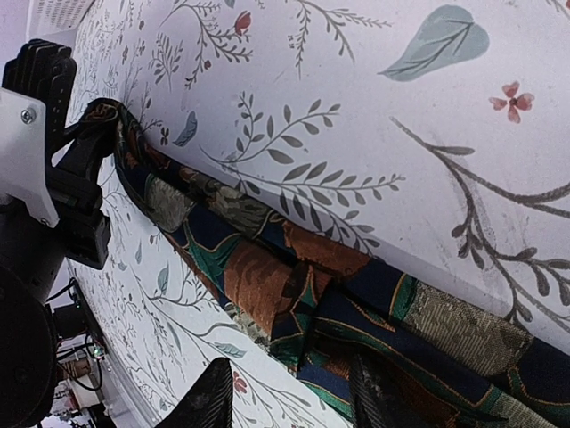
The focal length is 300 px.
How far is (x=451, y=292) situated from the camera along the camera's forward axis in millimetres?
76

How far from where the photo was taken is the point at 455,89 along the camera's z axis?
0.228 ft

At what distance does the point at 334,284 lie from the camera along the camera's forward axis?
0.094m

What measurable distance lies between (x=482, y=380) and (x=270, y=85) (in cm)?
12.5

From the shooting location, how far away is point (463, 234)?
7.3cm

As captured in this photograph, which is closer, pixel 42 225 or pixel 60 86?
pixel 60 86

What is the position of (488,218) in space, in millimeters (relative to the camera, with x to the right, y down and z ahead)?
(53, 2, 68)

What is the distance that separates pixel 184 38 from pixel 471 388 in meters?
0.210

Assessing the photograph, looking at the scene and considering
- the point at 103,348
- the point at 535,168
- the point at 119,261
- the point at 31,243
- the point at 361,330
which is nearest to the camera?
the point at 535,168

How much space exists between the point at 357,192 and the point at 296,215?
27 millimetres

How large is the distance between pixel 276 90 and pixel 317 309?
82 millimetres

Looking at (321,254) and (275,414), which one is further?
(275,414)

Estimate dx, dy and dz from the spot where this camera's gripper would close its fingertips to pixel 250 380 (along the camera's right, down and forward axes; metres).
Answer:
(-0.020, 0.037, 0.051)

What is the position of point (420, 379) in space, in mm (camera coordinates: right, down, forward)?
(40, 50, 74)

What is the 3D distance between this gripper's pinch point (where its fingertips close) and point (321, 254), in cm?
4.0

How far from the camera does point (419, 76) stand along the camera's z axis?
76mm

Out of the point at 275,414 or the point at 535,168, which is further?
the point at 275,414

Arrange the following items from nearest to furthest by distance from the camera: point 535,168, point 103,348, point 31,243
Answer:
point 535,168 < point 31,243 < point 103,348

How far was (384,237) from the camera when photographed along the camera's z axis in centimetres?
9.0

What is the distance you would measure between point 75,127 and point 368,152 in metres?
0.209

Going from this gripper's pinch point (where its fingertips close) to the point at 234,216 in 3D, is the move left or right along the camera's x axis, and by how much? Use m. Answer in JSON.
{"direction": "left", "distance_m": 0.023}

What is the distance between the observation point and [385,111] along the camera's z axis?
0.085 m

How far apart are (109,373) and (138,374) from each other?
0.742ft

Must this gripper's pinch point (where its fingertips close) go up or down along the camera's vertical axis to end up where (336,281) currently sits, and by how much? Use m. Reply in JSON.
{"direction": "up", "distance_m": 0.030}

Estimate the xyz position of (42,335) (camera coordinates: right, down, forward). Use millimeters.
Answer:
(-82, 41, 73)

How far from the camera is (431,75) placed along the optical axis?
0.241 feet

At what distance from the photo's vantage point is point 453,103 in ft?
0.232
